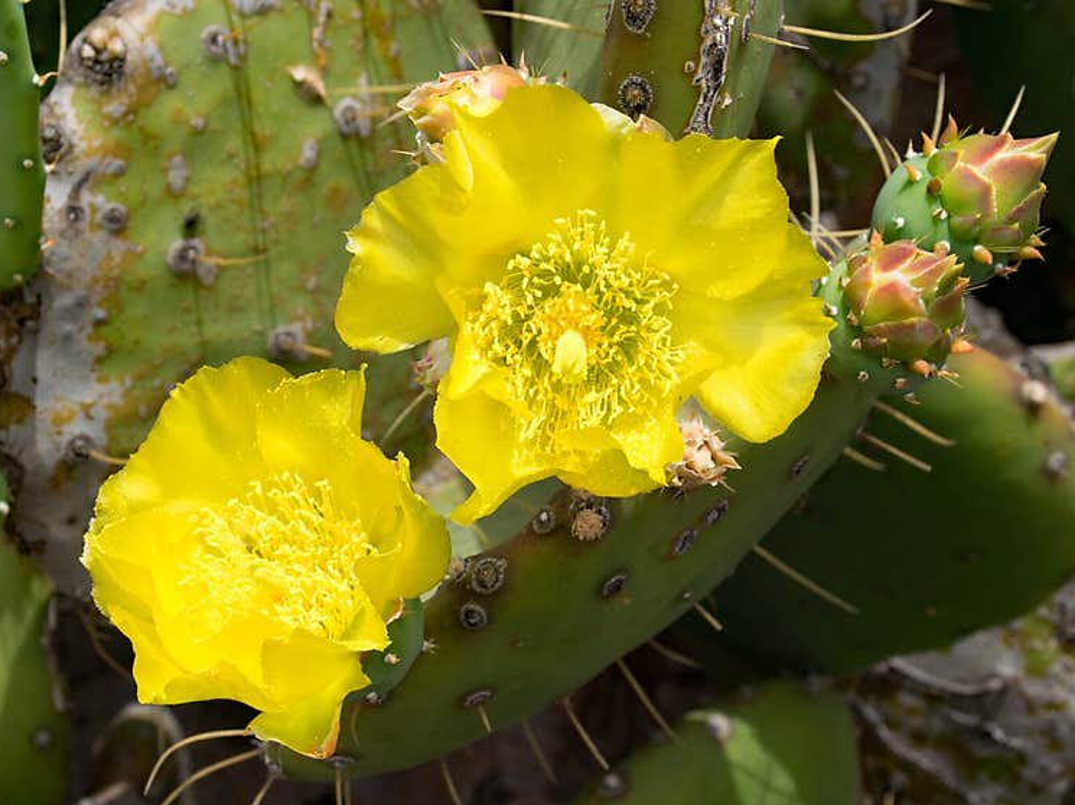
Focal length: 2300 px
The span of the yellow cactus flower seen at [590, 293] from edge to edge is 7 cm.
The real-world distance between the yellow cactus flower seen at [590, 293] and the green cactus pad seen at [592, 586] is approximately 7 cm.
